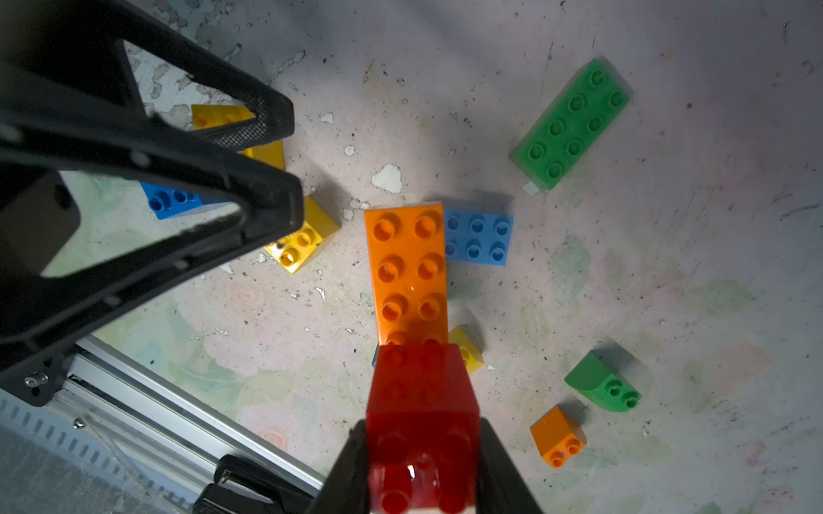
**Compared with the left side of the image, does the right side show less or more of the green brick near 593,99?**
more

**Splitting the image down the middle and listing items per half, on which half's list, left or right, does the green brick near 593,99 appear?**
right

